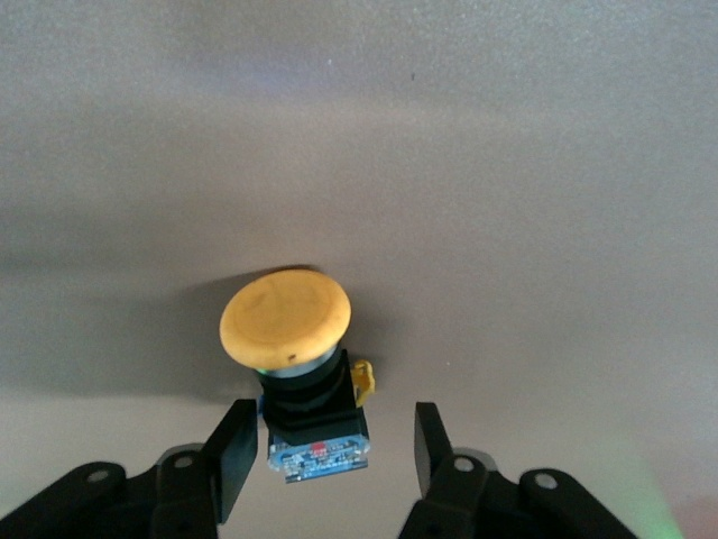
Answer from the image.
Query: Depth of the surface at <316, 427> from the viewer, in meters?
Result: Around 0.141 meters.
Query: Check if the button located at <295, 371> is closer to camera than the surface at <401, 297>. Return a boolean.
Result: True
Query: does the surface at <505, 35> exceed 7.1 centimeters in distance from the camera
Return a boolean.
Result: True
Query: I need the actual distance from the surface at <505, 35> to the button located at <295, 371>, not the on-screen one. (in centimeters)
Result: Around 10.5 centimeters.
